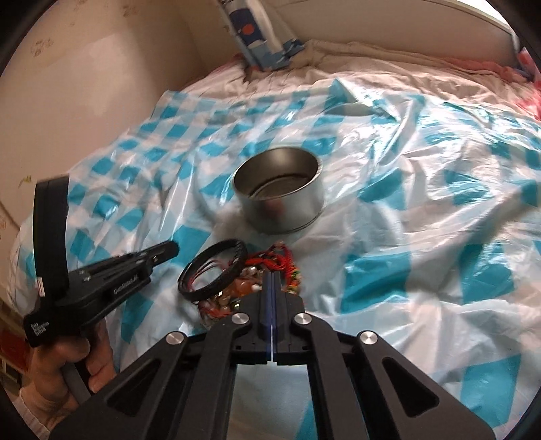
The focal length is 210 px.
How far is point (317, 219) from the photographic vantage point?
0.209m

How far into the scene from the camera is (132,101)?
66.6 cm

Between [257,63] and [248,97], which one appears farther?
[257,63]

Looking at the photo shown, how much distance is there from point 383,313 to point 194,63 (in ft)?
4.652

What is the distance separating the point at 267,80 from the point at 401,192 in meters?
0.770

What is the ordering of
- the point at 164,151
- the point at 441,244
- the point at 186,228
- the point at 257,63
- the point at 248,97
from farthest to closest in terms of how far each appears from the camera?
the point at 257,63
the point at 248,97
the point at 164,151
the point at 186,228
the point at 441,244

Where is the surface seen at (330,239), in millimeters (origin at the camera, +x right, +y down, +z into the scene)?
(52, 11, 179)

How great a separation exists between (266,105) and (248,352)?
609mm

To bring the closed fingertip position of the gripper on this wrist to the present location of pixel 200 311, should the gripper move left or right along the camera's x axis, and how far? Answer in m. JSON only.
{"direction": "left", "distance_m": 0.065}

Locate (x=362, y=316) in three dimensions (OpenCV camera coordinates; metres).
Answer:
(0.065, 0.064, 0.130)

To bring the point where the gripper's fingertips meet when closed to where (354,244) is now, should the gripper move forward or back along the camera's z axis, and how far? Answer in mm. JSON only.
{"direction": "forward", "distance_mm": 42}

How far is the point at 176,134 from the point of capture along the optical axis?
1.715 feet

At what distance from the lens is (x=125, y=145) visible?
0.462 metres

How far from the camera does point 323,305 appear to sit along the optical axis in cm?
15.7

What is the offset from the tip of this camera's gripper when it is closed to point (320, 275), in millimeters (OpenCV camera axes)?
(40, 5, 41)

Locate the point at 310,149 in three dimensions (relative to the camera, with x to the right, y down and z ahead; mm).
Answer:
(61, -122, 307)

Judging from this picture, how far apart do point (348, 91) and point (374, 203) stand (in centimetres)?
36.1

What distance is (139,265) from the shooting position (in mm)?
122

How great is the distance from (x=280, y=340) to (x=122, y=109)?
104.6 centimetres

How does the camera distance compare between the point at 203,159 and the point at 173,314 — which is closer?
the point at 173,314

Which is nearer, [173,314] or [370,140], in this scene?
[173,314]

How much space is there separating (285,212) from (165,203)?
0.185m

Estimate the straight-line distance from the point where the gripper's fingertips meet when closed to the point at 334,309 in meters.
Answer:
0.061

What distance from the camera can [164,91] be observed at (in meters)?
0.803

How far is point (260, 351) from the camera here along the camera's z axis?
2.63 inches

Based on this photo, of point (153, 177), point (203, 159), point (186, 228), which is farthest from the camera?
point (153, 177)

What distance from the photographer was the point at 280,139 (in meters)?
0.349
